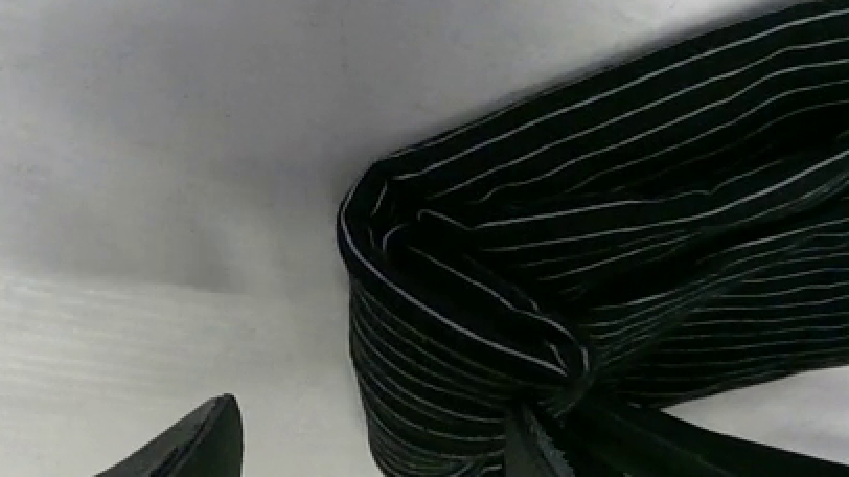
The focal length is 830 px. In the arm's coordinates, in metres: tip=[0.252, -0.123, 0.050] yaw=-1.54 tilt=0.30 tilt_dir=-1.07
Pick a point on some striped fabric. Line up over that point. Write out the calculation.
Striped fabric: pixel (776, 195)
Spot straight below the gripper: (352, 336)
Gap right in the image ~ 0.081 m
Gap up in the image ~ 0.026 m
Image right, in the arm's axes = (cos(yaw), sin(yaw)) = (cos(-1.54), sin(-1.54)) = (0.031, -1.000)
Image up, in the arm's axes = (-sin(yaw), cos(yaw)) = (1.000, 0.031)
Move = gap right * image right + gap up * image up = 0.081 * (0.031, -1.000) + 0.026 * (1.000, 0.031) = (0.029, -0.080) m
Goal = tip + move = (0.252, -0.123) + (0.029, -0.080) = (0.281, -0.203) m
Distance to move = sqrt(0.029**2 + (-0.080)**2) = 0.085 m
Lined up already (within 0.02 m)? 0.085 >= 0.02, so no
